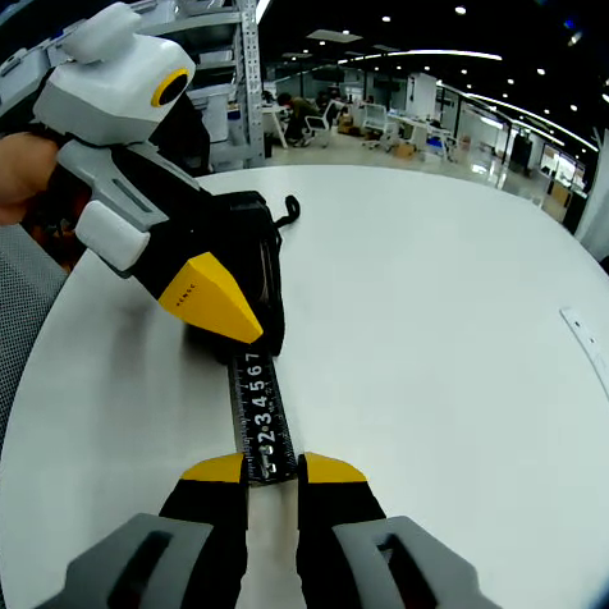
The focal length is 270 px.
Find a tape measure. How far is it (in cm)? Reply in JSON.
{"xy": [261, 422], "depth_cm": 12.0}
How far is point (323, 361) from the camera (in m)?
0.166
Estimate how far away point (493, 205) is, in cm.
39.6
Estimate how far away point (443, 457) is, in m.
0.117
